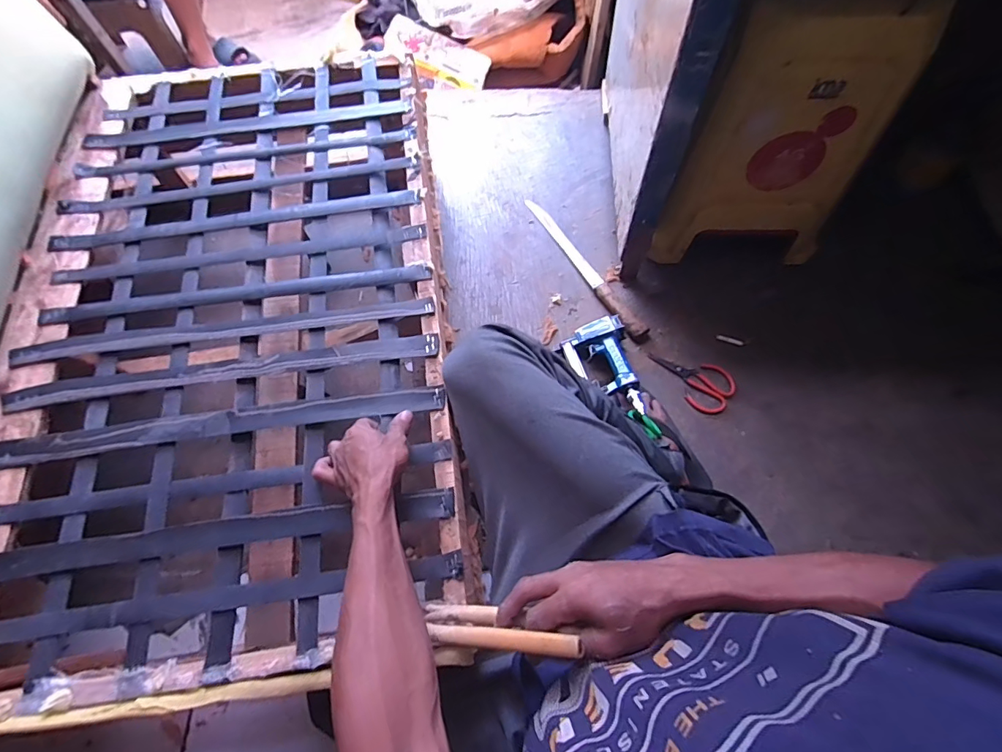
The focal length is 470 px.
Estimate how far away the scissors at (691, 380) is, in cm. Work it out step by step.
Opposite edges: (647, 354), (727, 404)
Real span parallel to the image plane ≈ 19.1 cm
Span in the image = √((727 − 647)² + (404 − 354)²) = 94 px
Distance from the camera = focal length × real span ÷ span in the image = 470 × 19.1 ÷ 94 = 95.5 cm
